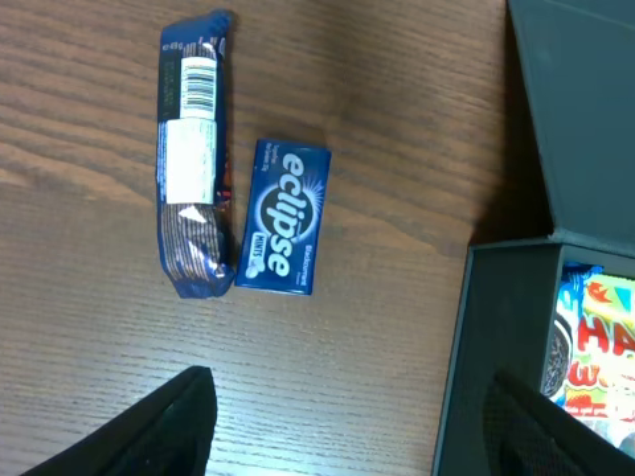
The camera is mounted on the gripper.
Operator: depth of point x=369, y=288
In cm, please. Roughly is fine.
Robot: 24 centimetres
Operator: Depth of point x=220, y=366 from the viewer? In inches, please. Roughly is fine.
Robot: 9 inches
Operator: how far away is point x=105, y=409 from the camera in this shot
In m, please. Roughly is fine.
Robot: 0.23 metres
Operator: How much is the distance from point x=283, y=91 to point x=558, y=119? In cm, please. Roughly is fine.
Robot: 15 centimetres
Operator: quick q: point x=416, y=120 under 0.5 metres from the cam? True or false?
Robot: True
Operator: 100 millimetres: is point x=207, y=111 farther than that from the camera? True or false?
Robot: True
